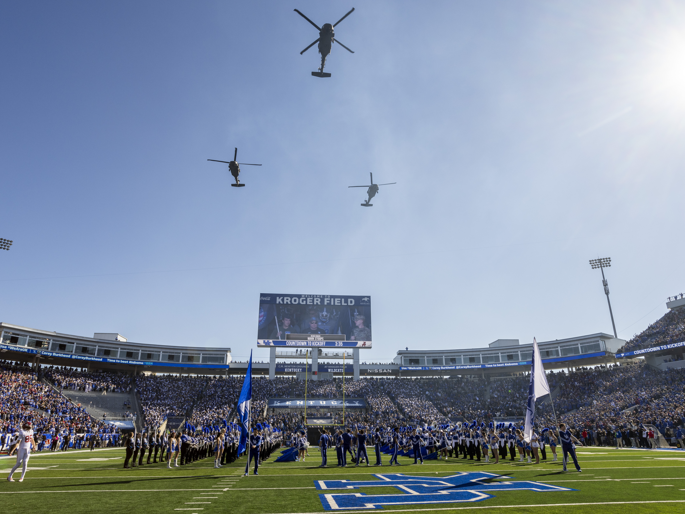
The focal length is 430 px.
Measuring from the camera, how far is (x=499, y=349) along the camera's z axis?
6409 cm

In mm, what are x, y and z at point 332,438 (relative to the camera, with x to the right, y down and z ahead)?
(-872, 16478, 38593)

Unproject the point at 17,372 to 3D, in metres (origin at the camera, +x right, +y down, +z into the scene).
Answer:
(-35.77, 12.76, 47.20)

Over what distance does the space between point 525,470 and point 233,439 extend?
13.4m

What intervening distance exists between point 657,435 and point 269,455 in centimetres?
2644

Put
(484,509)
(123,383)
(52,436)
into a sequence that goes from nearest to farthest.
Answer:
(484,509) < (52,436) < (123,383)

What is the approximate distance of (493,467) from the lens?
56.4 ft

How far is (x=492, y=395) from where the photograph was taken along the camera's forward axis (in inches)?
2324

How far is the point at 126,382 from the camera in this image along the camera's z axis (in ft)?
183

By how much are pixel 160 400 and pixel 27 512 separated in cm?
4928

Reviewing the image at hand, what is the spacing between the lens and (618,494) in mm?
9648

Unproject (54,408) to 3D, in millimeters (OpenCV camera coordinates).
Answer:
(-27052, 14253, 40337)

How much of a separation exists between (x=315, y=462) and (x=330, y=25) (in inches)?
773

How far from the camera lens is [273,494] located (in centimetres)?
1016

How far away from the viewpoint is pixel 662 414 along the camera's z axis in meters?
33.7

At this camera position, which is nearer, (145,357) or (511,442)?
(511,442)

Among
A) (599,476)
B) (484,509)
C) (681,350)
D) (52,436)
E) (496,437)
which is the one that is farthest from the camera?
(681,350)

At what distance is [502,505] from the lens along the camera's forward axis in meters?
8.30

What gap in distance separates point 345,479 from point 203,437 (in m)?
12.2

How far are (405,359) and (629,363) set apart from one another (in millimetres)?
29662

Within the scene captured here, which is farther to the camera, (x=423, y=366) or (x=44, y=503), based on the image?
(x=423, y=366)

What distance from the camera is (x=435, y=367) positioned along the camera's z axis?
62763 millimetres

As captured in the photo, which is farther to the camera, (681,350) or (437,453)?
(681,350)
